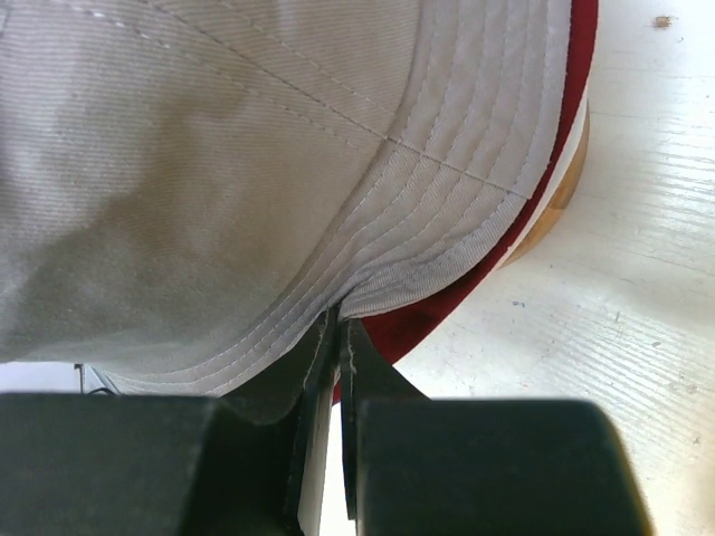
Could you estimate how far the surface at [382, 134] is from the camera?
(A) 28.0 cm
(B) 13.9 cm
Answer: B
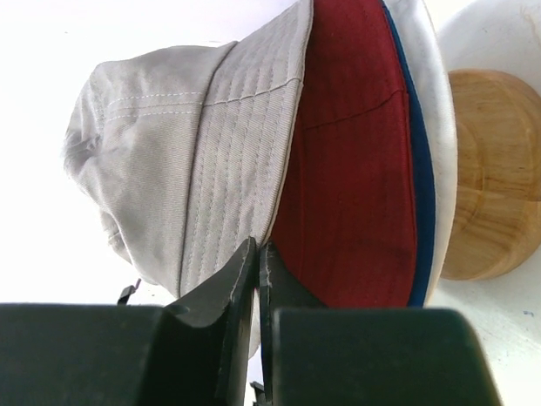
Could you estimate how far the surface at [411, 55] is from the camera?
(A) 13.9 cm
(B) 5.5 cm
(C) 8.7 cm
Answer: A
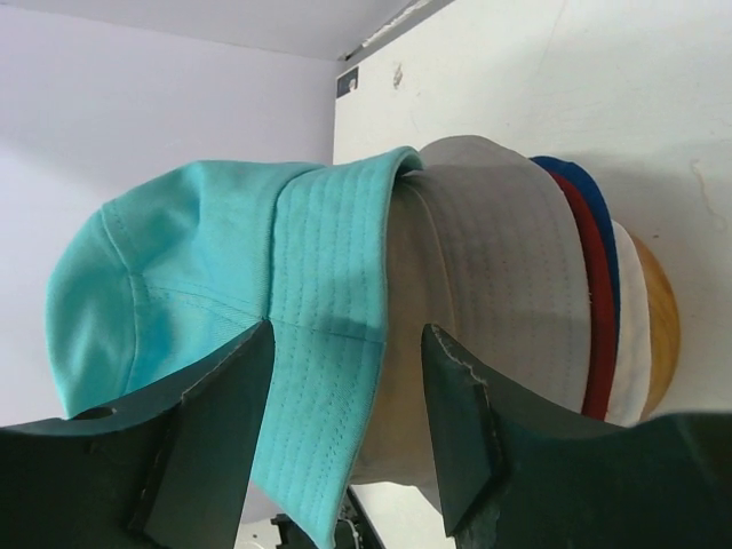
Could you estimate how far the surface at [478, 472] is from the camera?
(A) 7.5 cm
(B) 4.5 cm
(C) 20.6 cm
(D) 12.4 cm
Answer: A
